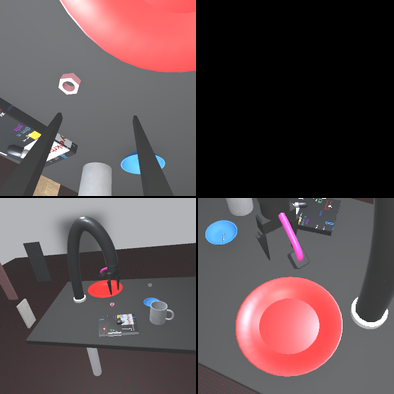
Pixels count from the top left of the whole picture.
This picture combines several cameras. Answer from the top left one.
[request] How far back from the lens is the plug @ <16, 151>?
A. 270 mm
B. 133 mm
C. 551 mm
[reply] A
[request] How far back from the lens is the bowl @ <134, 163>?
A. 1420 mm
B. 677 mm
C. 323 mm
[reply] C
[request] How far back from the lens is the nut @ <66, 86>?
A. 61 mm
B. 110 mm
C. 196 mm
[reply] C
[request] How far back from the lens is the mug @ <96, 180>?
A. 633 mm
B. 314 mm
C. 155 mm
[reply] B
